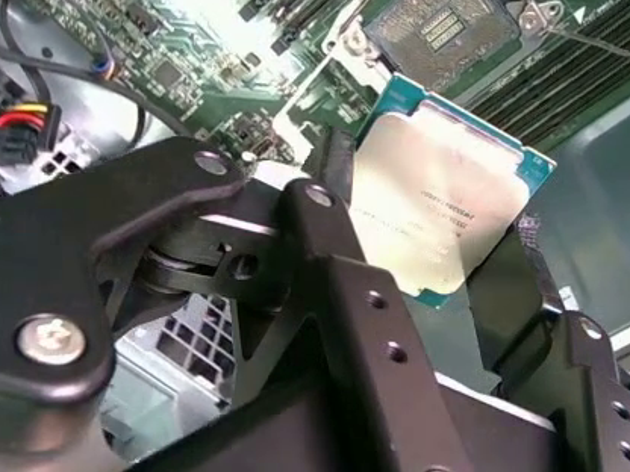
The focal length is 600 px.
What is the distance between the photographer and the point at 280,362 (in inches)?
3.69

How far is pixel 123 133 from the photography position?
352 millimetres

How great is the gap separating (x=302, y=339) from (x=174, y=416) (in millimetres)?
271

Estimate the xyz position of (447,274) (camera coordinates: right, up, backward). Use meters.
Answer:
(0.035, -0.010, -0.153)

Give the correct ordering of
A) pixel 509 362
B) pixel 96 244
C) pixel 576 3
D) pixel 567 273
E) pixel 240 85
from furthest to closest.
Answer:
1. pixel 240 85
2. pixel 576 3
3. pixel 567 273
4. pixel 509 362
5. pixel 96 244

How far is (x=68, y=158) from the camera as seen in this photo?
14.01 inches

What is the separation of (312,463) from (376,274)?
0.034m

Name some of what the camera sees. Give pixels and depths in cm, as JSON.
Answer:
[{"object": "cpu", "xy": [450, 194], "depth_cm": 14.1}]

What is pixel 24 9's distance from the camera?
322 millimetres

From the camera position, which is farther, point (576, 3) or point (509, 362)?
point (576, 3)

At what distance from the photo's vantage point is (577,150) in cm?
30.7

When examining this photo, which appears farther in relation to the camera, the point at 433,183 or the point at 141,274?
the point at 433,183

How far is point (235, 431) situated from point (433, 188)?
89 millimetres

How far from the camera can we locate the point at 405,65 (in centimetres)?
29.8

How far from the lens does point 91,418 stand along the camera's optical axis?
66 mm

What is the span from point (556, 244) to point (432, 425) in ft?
0.731

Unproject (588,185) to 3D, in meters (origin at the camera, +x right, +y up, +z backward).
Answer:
(0.134, 0.025, -0.281)

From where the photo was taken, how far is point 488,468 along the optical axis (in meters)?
0.076
